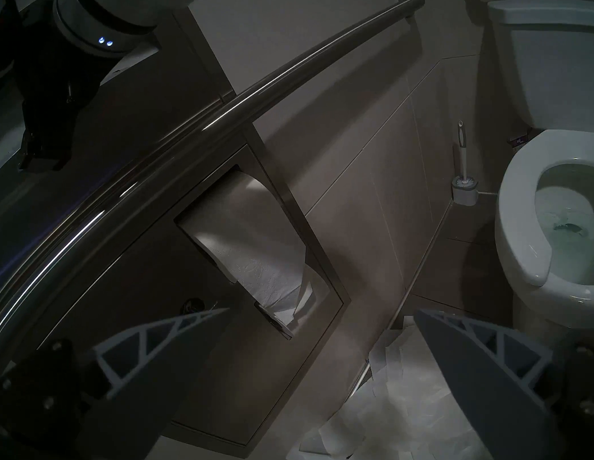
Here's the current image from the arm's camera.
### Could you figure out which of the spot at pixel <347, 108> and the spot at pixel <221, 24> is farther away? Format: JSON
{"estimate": "spot at pixel <347, 108>"}

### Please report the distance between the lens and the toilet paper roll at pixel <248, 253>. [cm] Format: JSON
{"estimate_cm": 39.4}

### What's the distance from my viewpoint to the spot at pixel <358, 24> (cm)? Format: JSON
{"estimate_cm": 47.6}

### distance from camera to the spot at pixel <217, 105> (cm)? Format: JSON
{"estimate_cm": 38.3}

